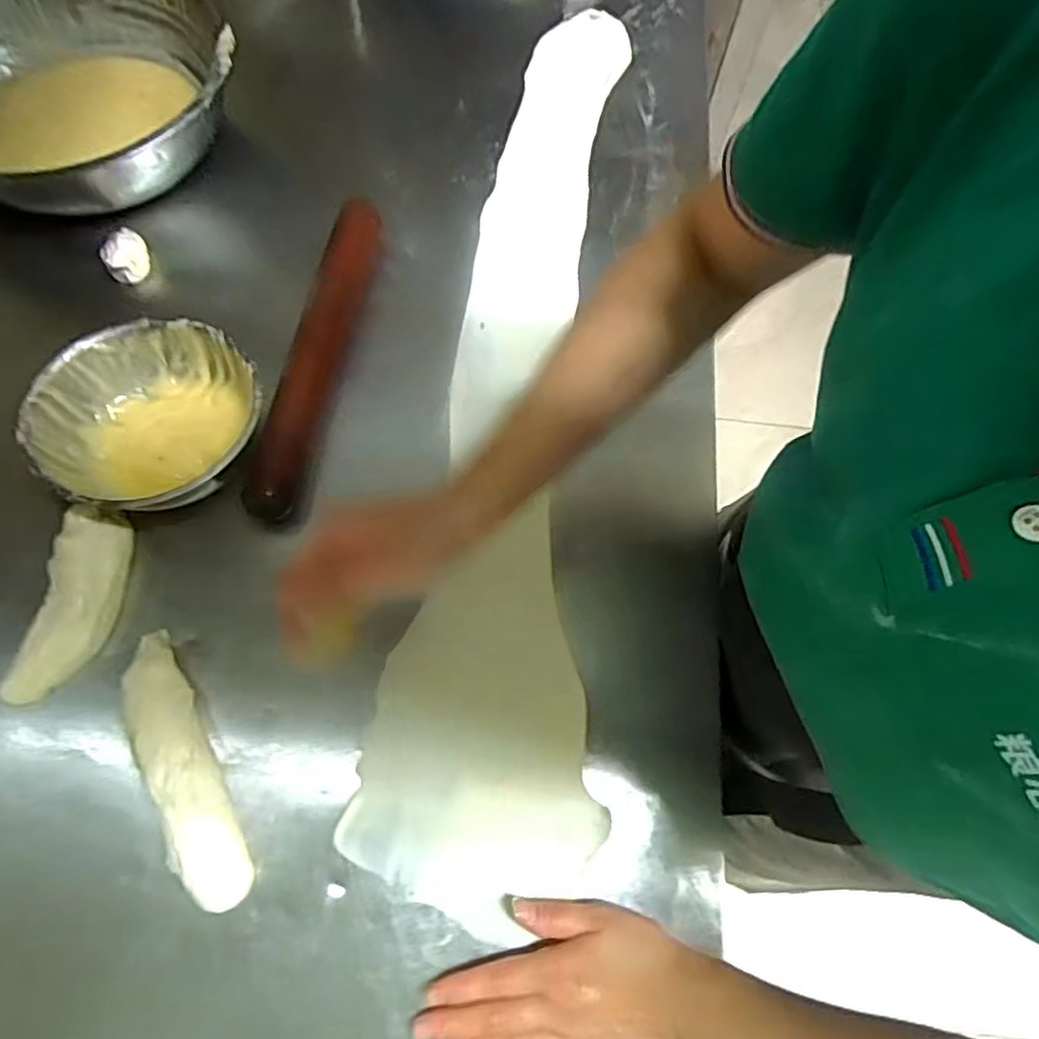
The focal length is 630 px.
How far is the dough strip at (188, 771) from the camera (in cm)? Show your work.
Opposite edges: (139, 643), (228, 910)
Real size ≈ 19.5 cm
Size in the image = sqrt((228 - 139)^2 + (910 - 643)^2) = 281 px
Distance from the camera = focal length * real size / size in the image = 630 * 19.5 / 281 = 43.7 cm
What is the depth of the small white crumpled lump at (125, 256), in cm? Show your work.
Opposite edges: (112, 232), (140, 283)
Real size ≈ 5.5 cm
Size in the image = sqrt((140 - 112)^2 + (283 - 232)^2) = 58 px
Distance from the camera = focal length * real size / size in the image = 630 * 5.5 / 58 = 59.7 cm
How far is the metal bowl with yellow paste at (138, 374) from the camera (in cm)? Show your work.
Opposite edges: (18, 414), (259, 414)
Real size ≈ 19.1 cm
Size in the image = 259 - 18 = 241 px
Distance from the camera = focal length * real size / size in the image = 630 * 19.1 / 241 = 49.9 cm
